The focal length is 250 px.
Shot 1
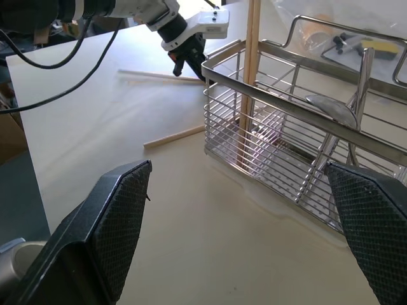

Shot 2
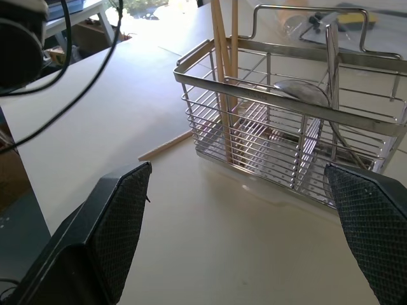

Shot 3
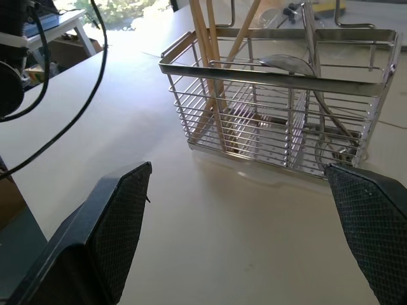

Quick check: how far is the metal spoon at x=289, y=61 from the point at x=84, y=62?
It comes to 66.0 centimetres.

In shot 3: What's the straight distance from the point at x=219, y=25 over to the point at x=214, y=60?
Roughly 3.8 centimetres in a straight line.

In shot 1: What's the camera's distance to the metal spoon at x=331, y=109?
18.2 centimetres from the camera.

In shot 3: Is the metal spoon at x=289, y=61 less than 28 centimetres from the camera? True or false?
true

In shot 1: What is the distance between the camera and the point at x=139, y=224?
Approximately 8.6 centimetres.

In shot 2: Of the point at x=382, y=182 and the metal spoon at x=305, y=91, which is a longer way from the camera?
It would be the metal spoon at x=305, y=91.

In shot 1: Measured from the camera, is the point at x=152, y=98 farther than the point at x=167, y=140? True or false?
true

